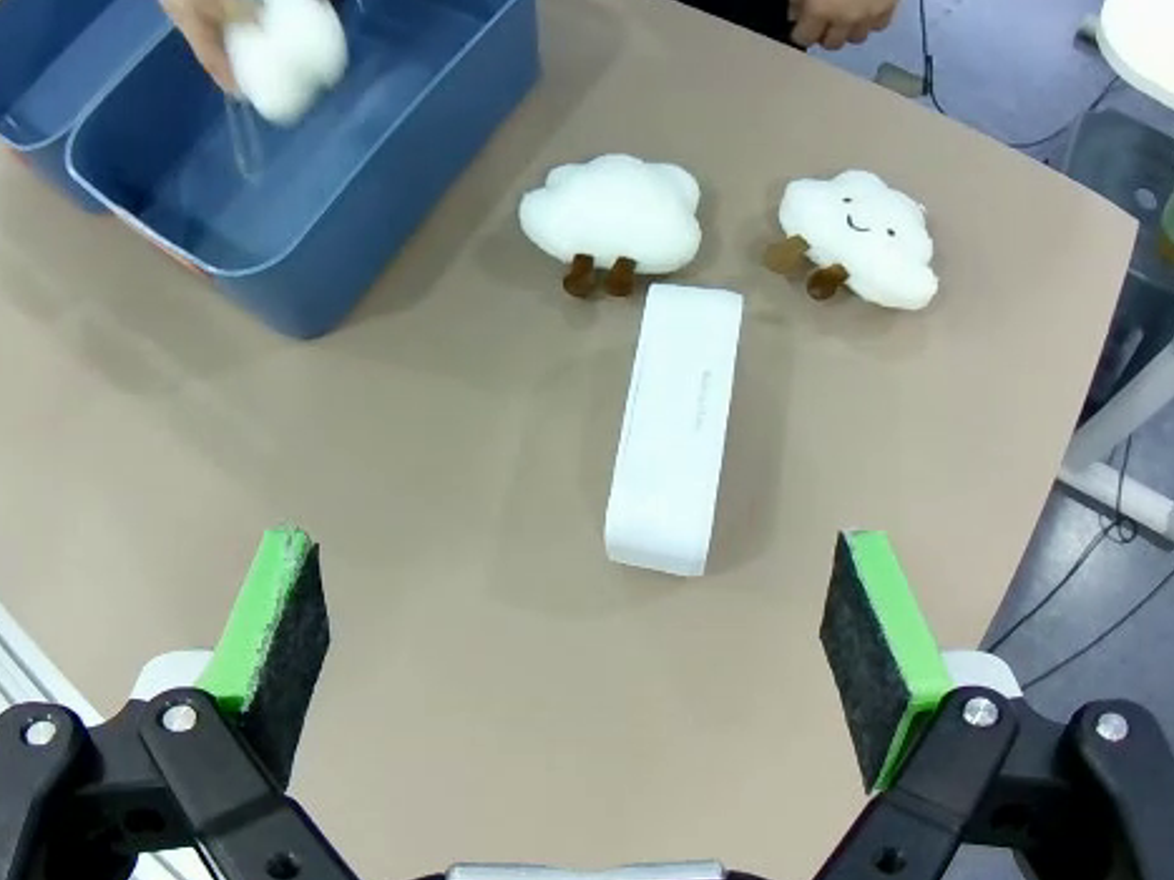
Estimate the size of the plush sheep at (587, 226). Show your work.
Actual size ≈ 9.8 cm
Endpoints: (524, 230), (698, 220)
Size in the image = √((698 − 524)² + (230 − 220)²) = 174 px
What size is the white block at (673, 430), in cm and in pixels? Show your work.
Actual size ≈ 13.6 cm
Endpoints: (652, 568), (696, 287)
Size in the image = √((696 − 652)² + (568 − 287)²) = 284 px
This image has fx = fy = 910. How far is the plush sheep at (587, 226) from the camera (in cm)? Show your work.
Distance from the camera = focal length × actual size ÷ size in the image = 910 × 9.8 ÷ 174 = 51.3 cm
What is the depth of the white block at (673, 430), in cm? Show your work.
Distance from the camera = focal length × actual size ÷ size in the image = 910 × 13.6 ÷ 284 = 43.6 cm
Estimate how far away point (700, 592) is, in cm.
44.1
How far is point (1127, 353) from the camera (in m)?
1.118
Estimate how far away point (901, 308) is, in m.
0.476
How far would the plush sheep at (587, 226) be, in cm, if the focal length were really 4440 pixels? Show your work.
Distance from the camera = focal length × actual size ÷ size in the image = 4440 × 9.8 ÷ 174 = 250.1 cm
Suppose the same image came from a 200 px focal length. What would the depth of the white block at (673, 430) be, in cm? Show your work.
Distance from the camera = focal length × actual size ÷ size in the image = 200 × 13.6 ÷ 284 = 9.6 cm
